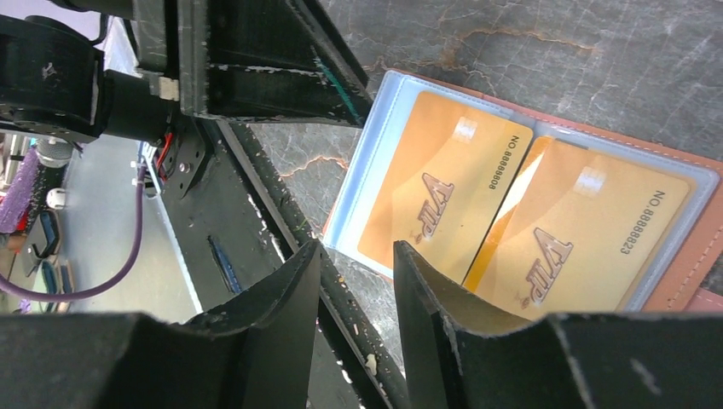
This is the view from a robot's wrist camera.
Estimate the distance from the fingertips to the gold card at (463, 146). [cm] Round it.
Straight-line range from the fingertips to the gold card at (463, 146): 7cm.

